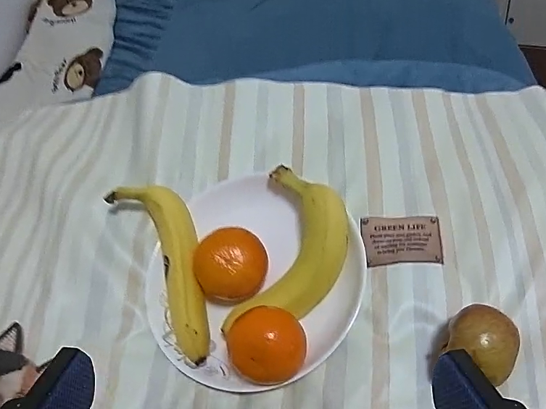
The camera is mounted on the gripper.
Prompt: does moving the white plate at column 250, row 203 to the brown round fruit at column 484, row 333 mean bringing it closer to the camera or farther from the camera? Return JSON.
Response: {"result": "closer"}

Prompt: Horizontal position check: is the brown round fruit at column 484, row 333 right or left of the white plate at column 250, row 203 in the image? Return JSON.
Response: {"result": "right"}

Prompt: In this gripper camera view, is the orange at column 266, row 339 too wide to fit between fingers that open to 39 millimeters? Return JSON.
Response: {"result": true}

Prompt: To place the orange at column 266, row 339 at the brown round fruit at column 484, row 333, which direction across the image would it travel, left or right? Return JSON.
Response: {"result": "right"}

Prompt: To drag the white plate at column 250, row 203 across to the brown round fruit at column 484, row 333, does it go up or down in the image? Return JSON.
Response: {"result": "down"}

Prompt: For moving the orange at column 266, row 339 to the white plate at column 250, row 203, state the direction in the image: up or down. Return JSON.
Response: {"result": "up"}

